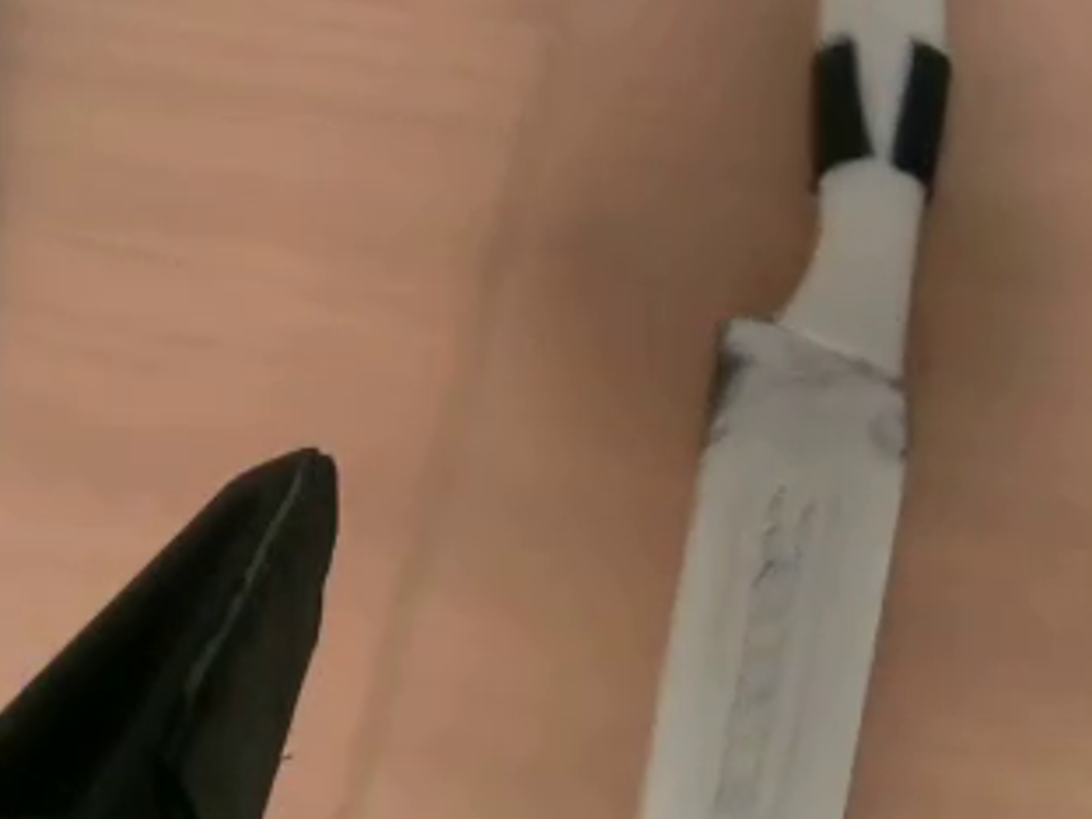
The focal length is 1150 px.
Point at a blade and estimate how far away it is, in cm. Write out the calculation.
Position in the image: (782, 582)
Edge pixels: (702, 478), (898, 513)
Span in the image = sqrt((898 - 702)^2 + (513 - 478)^2) = 199 px
True span: about 3.8 cm
Distance from the camera = focal length * true span / span in the image = 1150 * 3.8 / 199 = 22.0 cm
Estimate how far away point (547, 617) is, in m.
0.241
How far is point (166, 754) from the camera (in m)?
0.083
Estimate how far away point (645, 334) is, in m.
0.249
